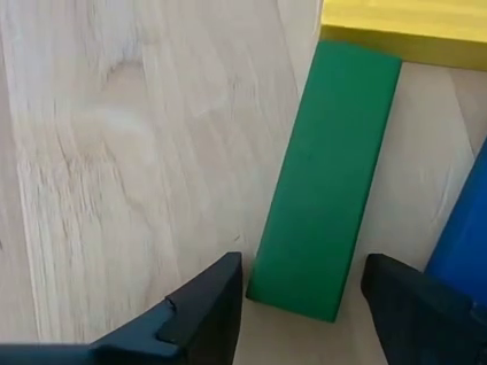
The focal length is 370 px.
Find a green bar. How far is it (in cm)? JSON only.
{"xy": [323, 178], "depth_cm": 9.9}
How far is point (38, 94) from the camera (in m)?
0.119
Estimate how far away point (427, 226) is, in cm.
10.5
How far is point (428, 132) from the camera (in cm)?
10.8
